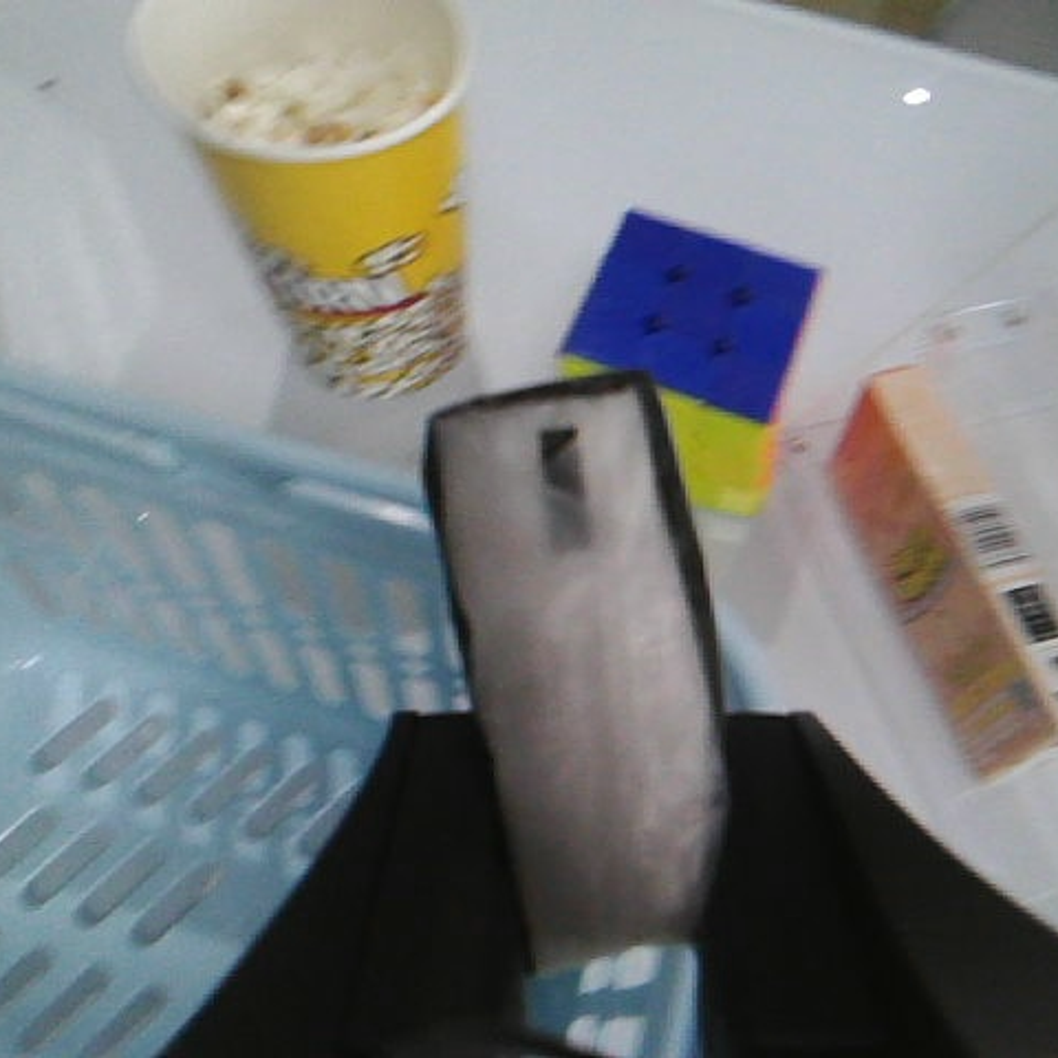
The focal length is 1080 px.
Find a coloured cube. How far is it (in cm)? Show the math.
Location: (702, 340)
Endpoints: (572, 327), (781, 397)
Apparent size = √((781 - 572)² + (397 - 327)²) = 220 px
True size ≈ 8.7 cm
Distance = focal length × true size / apparent size = 1080 × 8.7 / 220 = 42.7 cm
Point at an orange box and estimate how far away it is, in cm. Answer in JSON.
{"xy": [968, 560], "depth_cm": 40.0}
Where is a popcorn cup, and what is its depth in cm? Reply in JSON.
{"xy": [336, 190], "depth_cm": 37.6}
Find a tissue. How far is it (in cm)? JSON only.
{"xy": [569, 552], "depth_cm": 9.4}
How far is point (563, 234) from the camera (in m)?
0.57
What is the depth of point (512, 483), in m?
0.10
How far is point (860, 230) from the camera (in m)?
0.58
